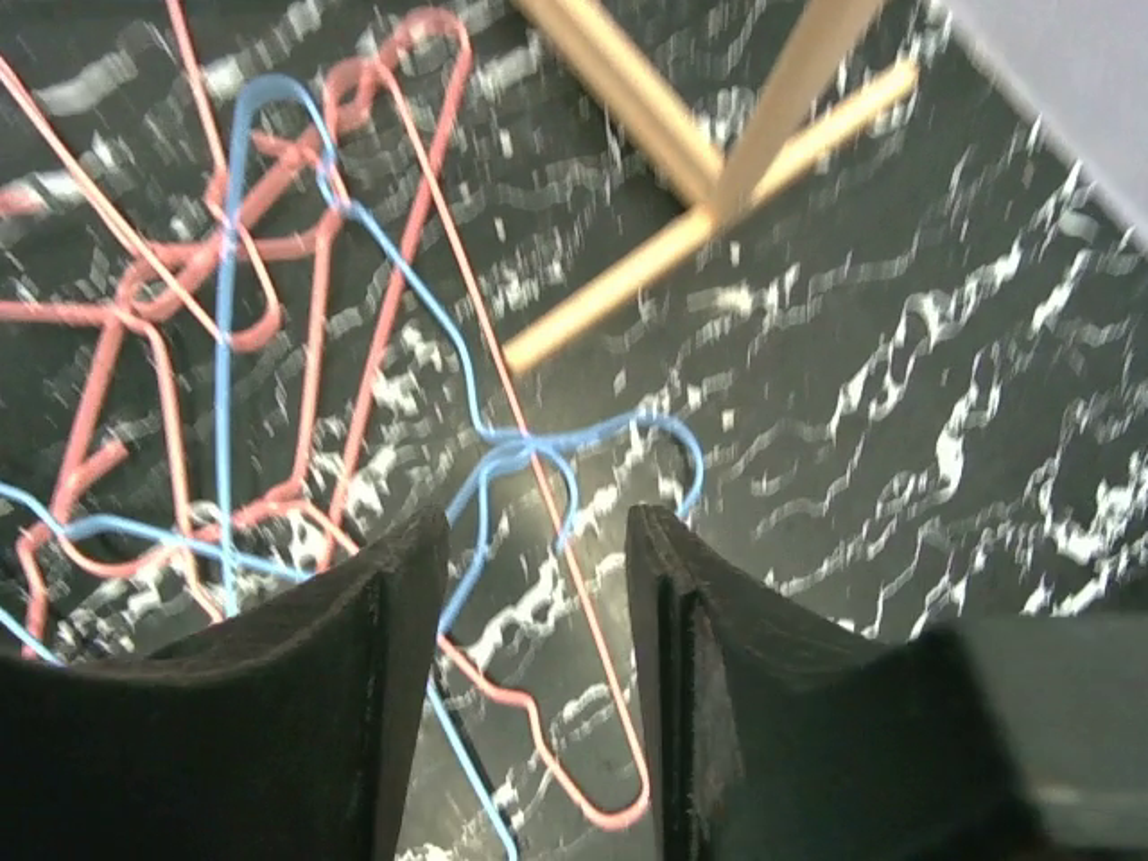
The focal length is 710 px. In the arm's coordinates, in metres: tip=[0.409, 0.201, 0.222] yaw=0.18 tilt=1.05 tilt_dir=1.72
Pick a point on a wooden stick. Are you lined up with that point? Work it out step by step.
Wooden stick: pixel (587, 36)
Spot straight below the gripper: (528, 541)
Offset right in the image ≈ 0.027 m
Offset up in the image ≈ 0.249 m
Image right, in the arm's axes = (cos(yaw), sin(yaw)) = (cos(0.18), sin(0.18)) = (0.984, 0.179)
Image up, in the arm's axes = (-sin(yaw), cos(yaw)) = (-0.179, 0.984)
Move = offset right · image right + offset up · image up = 0.027 · (0.984, 0.179) + 0.249 · (-0.179, 0.984) = (-0.018, 0.250) m
New position = tip + move = (0.409, 0.201) + (-0.018, 0.250) = (0.391, 0.451) m
Length of the move = √((-0.018)² + 0.250²) = 0.251 m
Lined up (within 0.02 m)? 0.251 ≥ 0.02, so no
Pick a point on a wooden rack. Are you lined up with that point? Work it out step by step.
Wooden rack: pixel (720, 189)
Spot straight below the gripper: (528, 541)
Offset right in the image ≈ 0.090 m
Offset up in the image ≈ 0.164 m
Image right, in the arm's axes = (cos(yaw), sin(yaw)) = (cos(0.18), sin(0.18)) = (0.984, 0.179)
Image up, in the arm's axes = (-sin(yaw), cos(yaw)) = (-0.179, 0.984)
Move = offset right · image right + offset up · image up = 0.090 · (0.984, 0.179) + 0.164 · (-0.179, 0.984) = (0.059, 0.177) m
New position = tip + move = (0.409, 0.201) + (0.059, 0.177) = (0.468, 0.378) m
Length of the move = √(0.059² + 0.177²) = 0.187 m
Lined up (within 0.02 m)? 0.187 ≥ 0.02, so no
